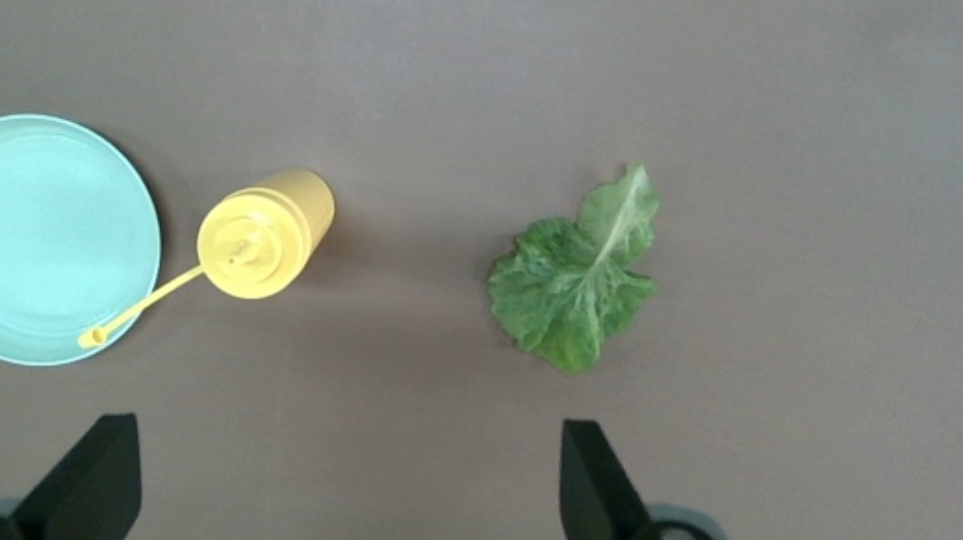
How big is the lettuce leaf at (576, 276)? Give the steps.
Physical span ≈ 16.7 cm
Edge pixels: (516, 346), (653, 187)
Apparent span = sqrt((653 - 516)^2 + (346 - 187)^2) = 210 px
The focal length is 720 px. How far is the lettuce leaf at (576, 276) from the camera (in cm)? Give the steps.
Distance = focal length * physical span / apparent span = 720 * 16.7 / 210 = 57.3 cm
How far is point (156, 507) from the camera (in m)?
0.603
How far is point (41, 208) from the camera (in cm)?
57.2
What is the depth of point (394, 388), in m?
0.590
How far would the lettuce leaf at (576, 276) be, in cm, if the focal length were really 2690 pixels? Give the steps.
Distance = focal length * physical span / apparent span = 2690 * 16.7 / 210 = 213.9 cm
